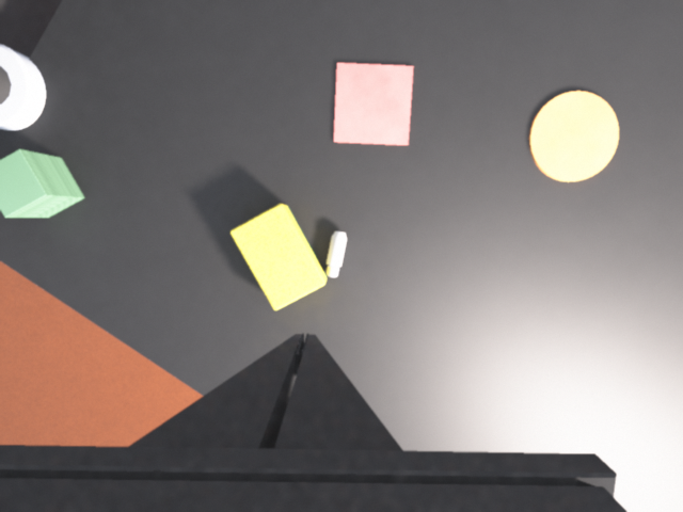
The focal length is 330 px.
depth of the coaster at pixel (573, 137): 15.2 inches
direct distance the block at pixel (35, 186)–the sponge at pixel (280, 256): 10.4 inches
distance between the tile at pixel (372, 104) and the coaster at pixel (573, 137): 9.2 inches
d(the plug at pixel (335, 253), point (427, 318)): 5.6 inches
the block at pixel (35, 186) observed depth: 13.8 inches
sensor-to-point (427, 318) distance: 16.4 inches
